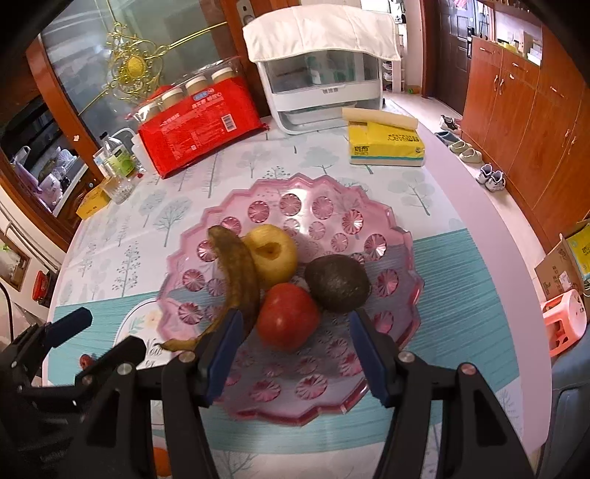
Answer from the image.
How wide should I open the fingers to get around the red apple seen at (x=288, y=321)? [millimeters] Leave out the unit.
54

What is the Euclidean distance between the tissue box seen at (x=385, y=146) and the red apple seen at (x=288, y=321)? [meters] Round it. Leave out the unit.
0.31

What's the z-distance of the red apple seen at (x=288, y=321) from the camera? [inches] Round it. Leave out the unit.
7

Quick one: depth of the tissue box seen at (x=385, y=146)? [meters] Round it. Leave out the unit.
0.32

